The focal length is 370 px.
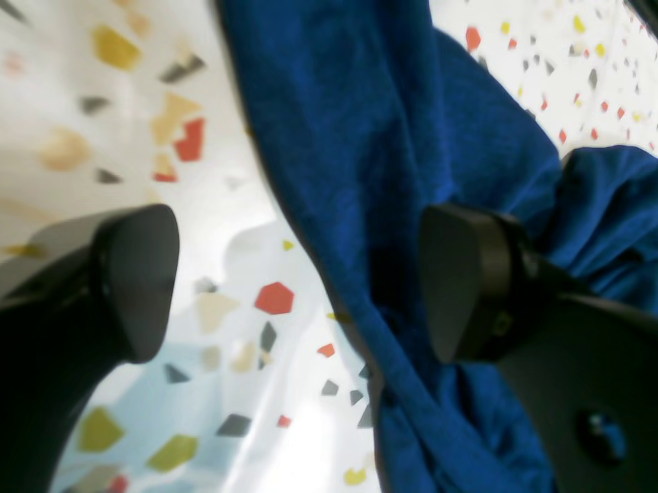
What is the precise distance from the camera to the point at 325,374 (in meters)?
0.150

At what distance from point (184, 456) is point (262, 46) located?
142 mm

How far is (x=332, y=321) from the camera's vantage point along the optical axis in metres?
0.149

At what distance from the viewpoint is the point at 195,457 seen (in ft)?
0.399

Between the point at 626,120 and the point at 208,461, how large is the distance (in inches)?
13.92

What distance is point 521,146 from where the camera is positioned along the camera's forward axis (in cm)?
17.5

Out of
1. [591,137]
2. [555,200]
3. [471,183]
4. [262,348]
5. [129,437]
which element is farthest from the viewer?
[591,137]

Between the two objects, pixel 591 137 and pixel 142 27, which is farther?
pixel 591 137

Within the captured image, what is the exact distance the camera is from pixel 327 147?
0.423 ft

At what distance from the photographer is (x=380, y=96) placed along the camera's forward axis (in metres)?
0.136

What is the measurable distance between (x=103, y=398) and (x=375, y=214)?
107mm

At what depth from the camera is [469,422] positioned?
6.37 inches

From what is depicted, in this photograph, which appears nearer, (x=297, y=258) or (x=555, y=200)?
(x=297, y=258)

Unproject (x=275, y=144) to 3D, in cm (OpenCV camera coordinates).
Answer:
(-1.9, -3.7, 13.3)

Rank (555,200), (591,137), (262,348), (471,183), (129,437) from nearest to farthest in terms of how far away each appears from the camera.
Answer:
(129,437), (262,348), (471,183), (555,200), (591,137)

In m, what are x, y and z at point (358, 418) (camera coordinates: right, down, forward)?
(0.012, 0.073, 0.159)

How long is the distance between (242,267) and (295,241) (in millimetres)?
23

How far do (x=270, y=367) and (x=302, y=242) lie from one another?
48 mm

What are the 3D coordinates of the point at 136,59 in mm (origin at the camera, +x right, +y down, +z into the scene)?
(-60, -58, 112)

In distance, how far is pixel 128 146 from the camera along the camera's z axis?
0.365ft

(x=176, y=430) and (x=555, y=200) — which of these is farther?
(x=555, y=200)

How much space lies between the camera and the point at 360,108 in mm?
134

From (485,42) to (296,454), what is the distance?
0.220 metres
